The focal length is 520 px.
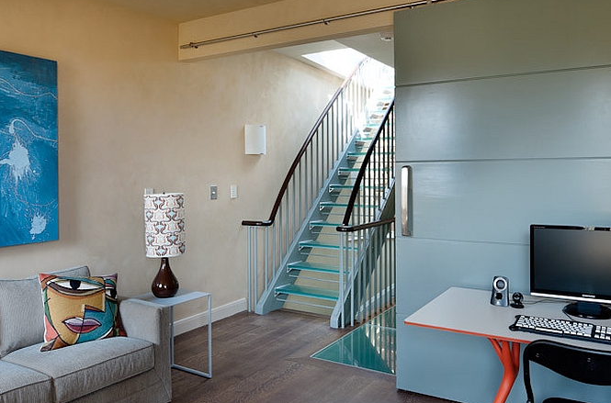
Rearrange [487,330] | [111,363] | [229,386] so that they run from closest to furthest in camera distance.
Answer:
[487,330], [111,363], [229,386]

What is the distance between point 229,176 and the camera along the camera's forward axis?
16.2 feet

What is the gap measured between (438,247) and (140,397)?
1.89 metres

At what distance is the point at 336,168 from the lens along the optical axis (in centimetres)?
638

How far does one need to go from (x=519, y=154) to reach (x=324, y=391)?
1866 mm

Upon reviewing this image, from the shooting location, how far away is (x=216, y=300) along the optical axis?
4847 mm

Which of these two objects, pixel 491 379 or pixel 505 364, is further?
pixel 491 379

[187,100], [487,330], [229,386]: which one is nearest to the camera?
[487,330]

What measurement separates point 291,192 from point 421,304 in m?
2.69

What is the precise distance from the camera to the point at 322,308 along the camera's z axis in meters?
5.13

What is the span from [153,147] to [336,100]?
2.84m

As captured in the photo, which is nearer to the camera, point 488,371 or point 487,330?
point 487,330

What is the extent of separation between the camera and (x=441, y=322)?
92.7 inches

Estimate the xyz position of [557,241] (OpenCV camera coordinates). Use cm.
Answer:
(127, 20, 259)

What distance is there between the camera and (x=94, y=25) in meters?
3.72

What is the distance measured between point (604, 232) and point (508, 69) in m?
1.02

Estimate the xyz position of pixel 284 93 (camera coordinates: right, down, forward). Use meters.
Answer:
(-0.23, -1.18, 5.66)

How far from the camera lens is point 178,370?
3.68 m

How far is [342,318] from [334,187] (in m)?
1.94

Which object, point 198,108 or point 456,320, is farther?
point 198,108

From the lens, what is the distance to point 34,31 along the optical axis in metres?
3.36

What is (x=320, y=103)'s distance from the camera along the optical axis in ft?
20.7

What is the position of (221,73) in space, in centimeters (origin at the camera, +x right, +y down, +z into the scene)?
(-77, -118, 481)
